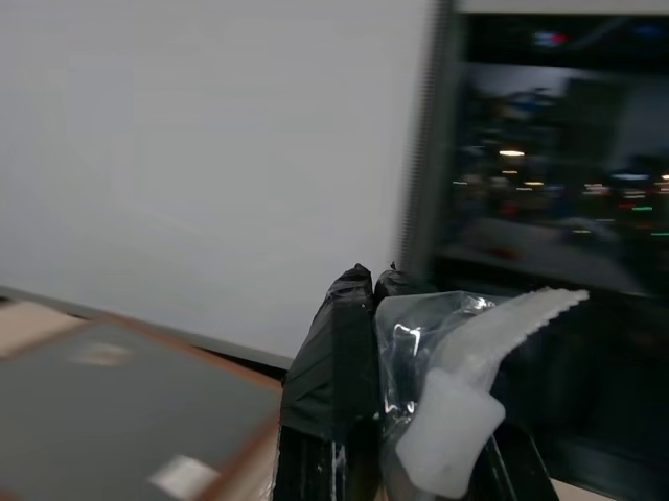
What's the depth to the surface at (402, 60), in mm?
543 mm.
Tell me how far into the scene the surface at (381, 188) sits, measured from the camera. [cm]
60.0 cm.
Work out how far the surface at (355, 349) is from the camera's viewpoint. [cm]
6.5 cm.
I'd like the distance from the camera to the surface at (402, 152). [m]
0.577 m.
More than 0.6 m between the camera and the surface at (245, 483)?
No.
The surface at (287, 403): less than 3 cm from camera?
No.
